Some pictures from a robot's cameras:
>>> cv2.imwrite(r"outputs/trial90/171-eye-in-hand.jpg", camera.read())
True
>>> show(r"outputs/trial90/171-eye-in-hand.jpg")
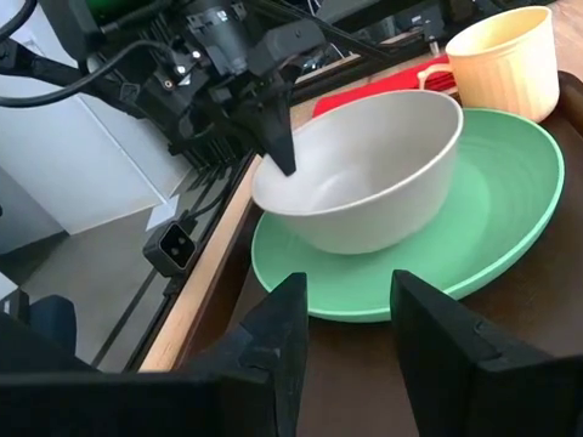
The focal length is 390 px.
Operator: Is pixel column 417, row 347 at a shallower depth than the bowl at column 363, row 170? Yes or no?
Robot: yes
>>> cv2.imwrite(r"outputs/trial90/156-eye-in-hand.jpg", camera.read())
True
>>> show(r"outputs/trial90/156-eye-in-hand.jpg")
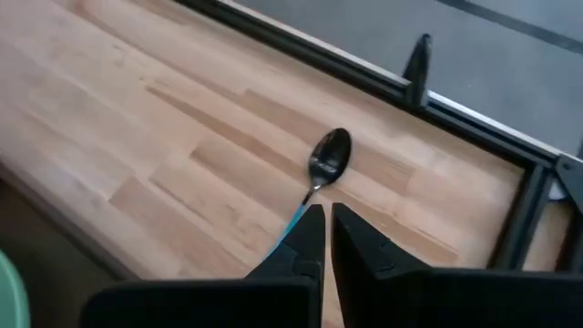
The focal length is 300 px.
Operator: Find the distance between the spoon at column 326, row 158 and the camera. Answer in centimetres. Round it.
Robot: 32 cm
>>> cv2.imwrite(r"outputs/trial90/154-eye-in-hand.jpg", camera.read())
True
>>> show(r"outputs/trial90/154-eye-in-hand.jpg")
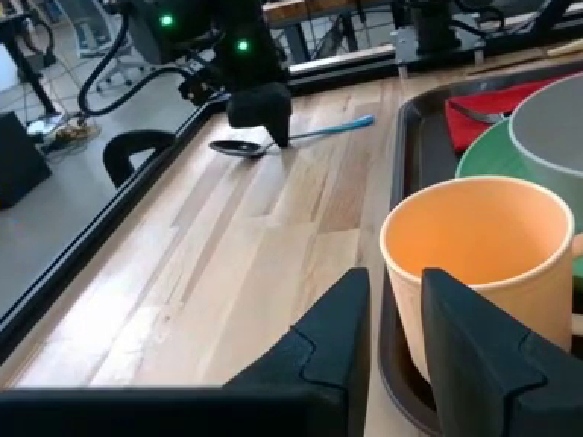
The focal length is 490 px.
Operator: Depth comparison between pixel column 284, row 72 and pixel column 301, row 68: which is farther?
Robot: pixel column 301, row 68
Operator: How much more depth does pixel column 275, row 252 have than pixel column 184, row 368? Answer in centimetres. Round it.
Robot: 8 cm
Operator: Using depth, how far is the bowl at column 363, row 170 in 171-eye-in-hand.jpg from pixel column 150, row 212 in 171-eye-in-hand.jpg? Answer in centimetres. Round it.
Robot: 306 cm
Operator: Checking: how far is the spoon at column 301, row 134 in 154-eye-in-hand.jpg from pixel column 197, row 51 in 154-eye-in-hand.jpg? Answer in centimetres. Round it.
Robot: 17 cm
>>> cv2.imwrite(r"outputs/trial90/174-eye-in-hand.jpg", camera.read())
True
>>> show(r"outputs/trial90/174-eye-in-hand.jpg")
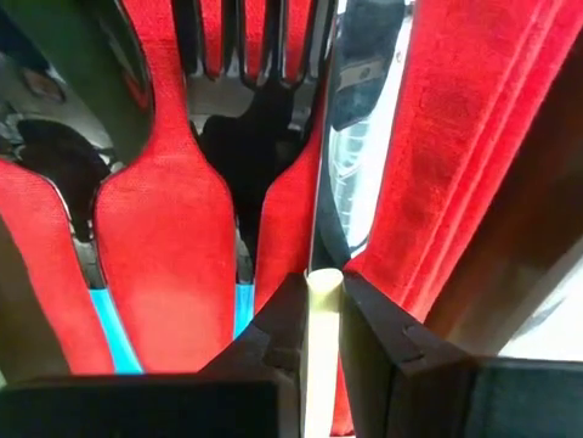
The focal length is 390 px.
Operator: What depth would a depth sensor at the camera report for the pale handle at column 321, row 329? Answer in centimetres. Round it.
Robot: 10 cm
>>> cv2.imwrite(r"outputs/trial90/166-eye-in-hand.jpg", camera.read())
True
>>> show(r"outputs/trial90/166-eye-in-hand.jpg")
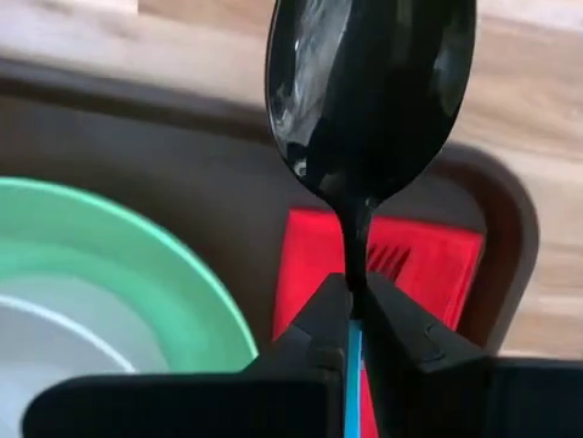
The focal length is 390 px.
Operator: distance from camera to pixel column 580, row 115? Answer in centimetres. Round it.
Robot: 21 cm
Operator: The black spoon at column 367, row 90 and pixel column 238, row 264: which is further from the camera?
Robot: pixel column 238, row 264
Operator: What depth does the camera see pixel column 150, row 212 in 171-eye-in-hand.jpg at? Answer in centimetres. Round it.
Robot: 319 cm
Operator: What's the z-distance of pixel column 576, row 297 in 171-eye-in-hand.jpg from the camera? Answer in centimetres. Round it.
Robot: 22 cm
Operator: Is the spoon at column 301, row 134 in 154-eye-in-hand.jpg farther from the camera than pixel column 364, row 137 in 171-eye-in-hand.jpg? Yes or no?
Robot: yes
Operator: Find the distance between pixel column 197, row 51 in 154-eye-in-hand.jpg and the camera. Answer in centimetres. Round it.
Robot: 49 cm
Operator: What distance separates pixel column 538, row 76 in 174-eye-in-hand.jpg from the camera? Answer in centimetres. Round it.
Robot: 7 cm
